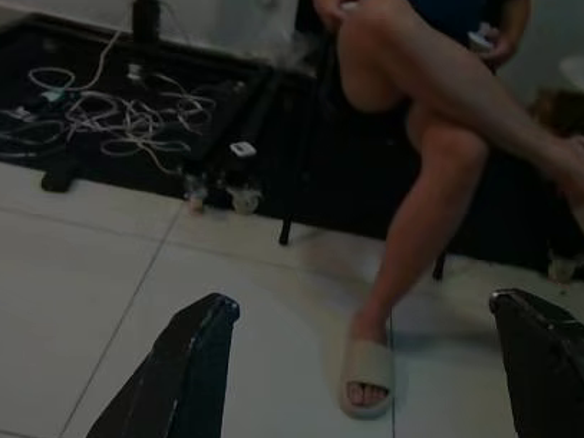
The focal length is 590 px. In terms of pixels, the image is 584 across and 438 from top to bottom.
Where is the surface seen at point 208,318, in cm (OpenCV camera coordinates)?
(-1.3, 1.6, 9.4)

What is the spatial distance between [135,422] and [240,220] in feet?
4.664

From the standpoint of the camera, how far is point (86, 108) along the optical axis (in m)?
1.764

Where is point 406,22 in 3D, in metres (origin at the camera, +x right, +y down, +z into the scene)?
(0.177, -0.302, 0.900)

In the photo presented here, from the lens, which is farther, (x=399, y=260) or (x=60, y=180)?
(x=60, y=180)

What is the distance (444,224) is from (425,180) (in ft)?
0.278

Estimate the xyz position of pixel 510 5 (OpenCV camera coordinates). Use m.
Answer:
(0.506, -0.496, 1.343)

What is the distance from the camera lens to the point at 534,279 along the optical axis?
1463 mm

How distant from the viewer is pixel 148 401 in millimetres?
78

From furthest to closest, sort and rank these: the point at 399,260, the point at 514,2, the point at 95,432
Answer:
the point at 514,2 > the point at 399,260 > the point at 95,432

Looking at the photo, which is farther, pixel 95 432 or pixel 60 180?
pixel 60 180

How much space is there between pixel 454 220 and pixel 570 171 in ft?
0.668

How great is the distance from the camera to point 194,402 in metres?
0.081

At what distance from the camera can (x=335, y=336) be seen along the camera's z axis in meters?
1.215

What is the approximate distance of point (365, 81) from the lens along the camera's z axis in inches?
41.97

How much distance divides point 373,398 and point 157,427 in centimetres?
103.2

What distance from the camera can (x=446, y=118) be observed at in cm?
95.5

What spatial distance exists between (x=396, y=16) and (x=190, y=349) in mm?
894

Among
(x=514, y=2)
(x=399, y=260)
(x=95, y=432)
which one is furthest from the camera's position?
(x=514, y=2)

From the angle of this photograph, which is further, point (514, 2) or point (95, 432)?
point (514, 2)

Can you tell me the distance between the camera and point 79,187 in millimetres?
1526

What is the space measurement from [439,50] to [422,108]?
0.387ft

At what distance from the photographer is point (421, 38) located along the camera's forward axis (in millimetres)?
901
